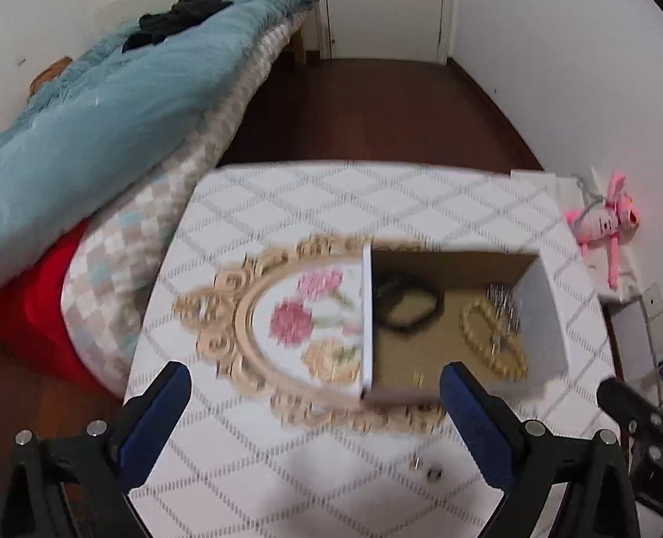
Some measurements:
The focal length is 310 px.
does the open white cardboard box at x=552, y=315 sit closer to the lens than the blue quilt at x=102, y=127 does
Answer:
Yep.
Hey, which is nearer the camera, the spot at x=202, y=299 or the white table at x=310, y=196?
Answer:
spot at x=202, y=299
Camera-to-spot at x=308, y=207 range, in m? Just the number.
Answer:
0.376
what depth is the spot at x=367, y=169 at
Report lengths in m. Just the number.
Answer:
0.413
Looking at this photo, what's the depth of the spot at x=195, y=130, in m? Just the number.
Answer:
0.485
